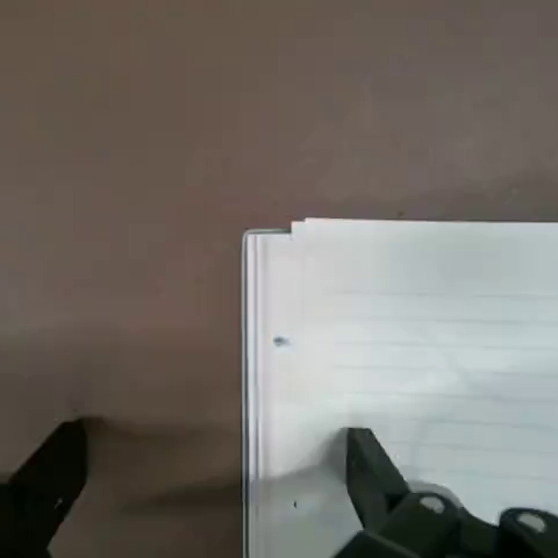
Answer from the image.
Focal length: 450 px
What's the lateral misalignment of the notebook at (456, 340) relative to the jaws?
7.6 cm right
